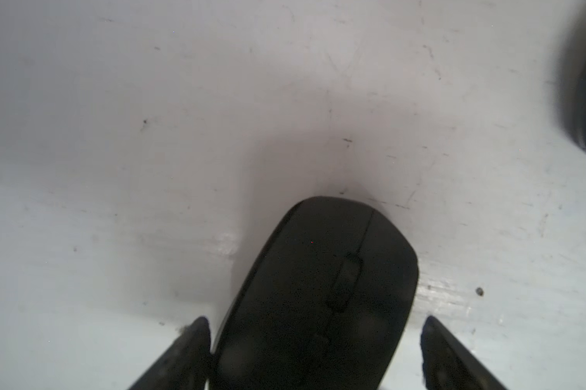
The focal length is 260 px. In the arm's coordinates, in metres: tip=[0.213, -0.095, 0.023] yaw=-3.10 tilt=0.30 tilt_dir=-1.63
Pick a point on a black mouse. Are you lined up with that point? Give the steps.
Black mouse: at (306, 260)
Spot straight below the gripper: (314, 328)
Error right in the image ≈ -0.003 m
Error up in the image ≈ 0.028 m
Image right, in the arm's axes = (cos(yaw), sin(yaw)) = (cos(-3.10), sin(-3.10)) = (-0.999, -0.042)
Image up, in the arm's axes = (-sin(yaw), cos(yaw)) = (0.042, -0.999)
Move = error right * image right + error up * image up = -0.003 * (-0.999, -0.042) + 0.028 * (0.042, -0.999) = (0.004, -0.028) m
Target = tip + move = (0.213, -0.095) + (0.004, -0.028) = (0.217, -0.123) m
Length of the move = sqrt(0.004^2 + (-0.028)^2) = 0.028 m
Lined up (within 0.02 m)? 0.028 >= 0.02, so no
